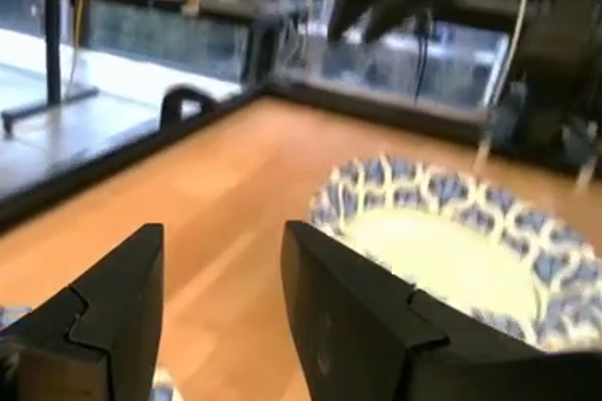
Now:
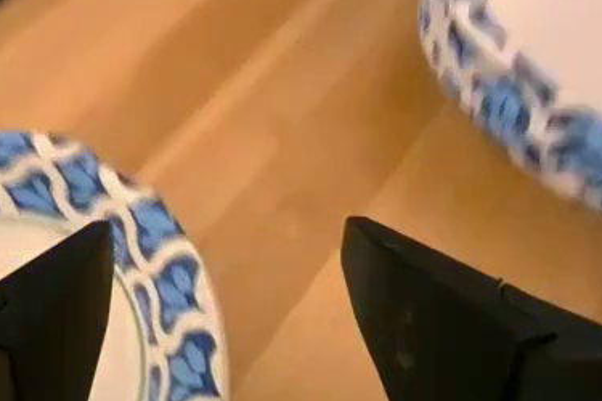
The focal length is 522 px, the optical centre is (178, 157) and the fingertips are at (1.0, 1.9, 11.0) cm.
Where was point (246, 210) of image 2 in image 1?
[199, 383]
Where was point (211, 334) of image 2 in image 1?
out of view
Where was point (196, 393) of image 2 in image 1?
out of view
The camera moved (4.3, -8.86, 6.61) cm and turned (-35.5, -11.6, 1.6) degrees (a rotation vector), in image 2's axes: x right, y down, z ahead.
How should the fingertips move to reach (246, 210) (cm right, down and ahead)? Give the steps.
Same point in image 1: (199, 383)
Lens distortion: small
Corrected for the turn = (199, 383) rotated by (35.5, 11.6, -1.6) degrees = (308, 43)
Shift in y = 43 − 210 = -167 px
Pixels from centre = 43 − 157 = -114 px
Depth = (focal length × move down − pixels from centre × move ahead) ÷ shift = (522 × (-8.86) − (-114) × 6.61) ÷ (-167) = (-4624.92 − (-753.54)) ÷ (-167) = -3871.38 ÷ (-167) = 23.2 cm
Right of the camera = (x − centre x) × depth ÷ focal length = (246 − 178) × 23.2 ÷ 522 = 3.0 cm
Down from the camera = (y − centre y) × depth ÷ focal length = (210 − 157) × 23.2 ÷ 522 = 2.4 cm
From the fingertips = (right, down, depth) − fingertips = (3.0, 2.4, 23.2) − (1.0, 1.9, 11.0) = (2.0, 0.5, 12.2) cm
Is that point where the fingertips would close? no
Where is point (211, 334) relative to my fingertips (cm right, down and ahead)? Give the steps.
Same point in image 1: out of view, so can't triangulate
Estimated depth ≈ 17.6 cm
Right of the camera = (x − centre x) × depth ÷ focal length = (211 − 178) × 17.6 ÷ 522 = 1.1 cm
Down from the camera = (y − centre y) × depth ÷ focal length = (334 − 157) × 17.6 ÷ 522 = 6.0 cm
From the fingertips = (right, down, depth) − fingertips = (1.1, 6.0, 17.6) − (1.0, 1.9, 11.0) = (0.1, 4.1, 6.6) cm
Is that point where the fingertips would close? no
